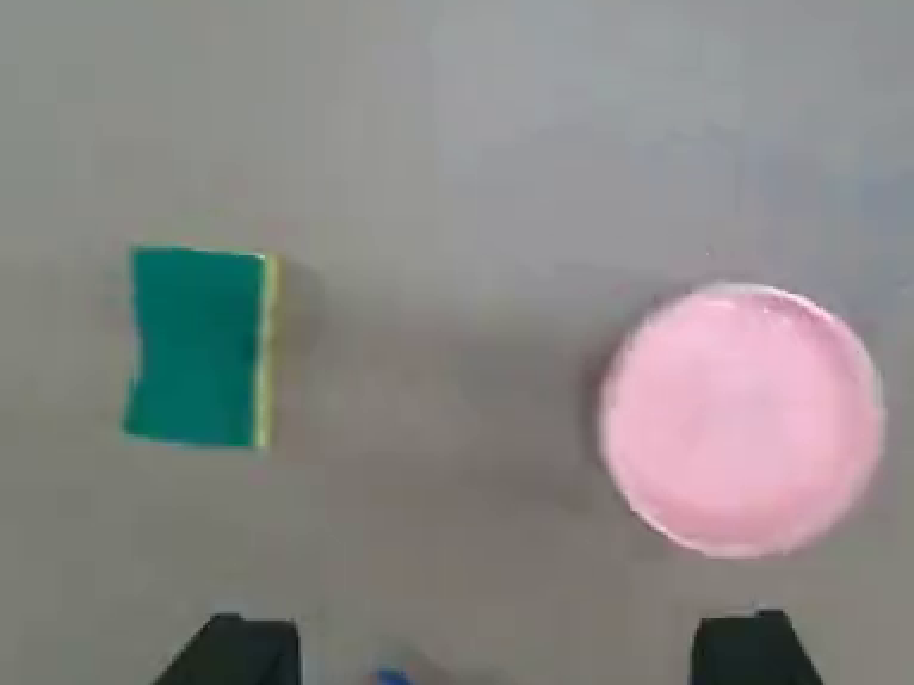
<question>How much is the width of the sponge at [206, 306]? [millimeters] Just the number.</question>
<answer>65</answer>
